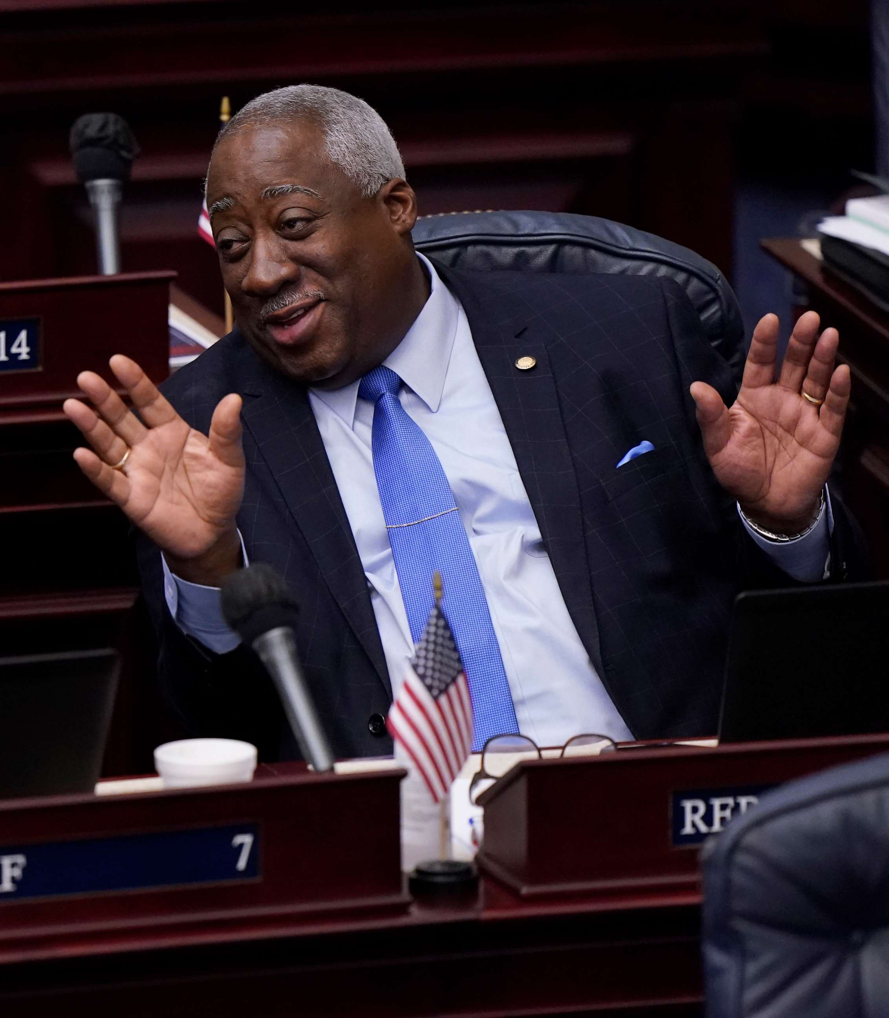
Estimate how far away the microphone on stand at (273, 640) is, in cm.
1174.1
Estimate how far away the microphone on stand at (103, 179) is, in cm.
1278.6
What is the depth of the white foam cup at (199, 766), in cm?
1176.8
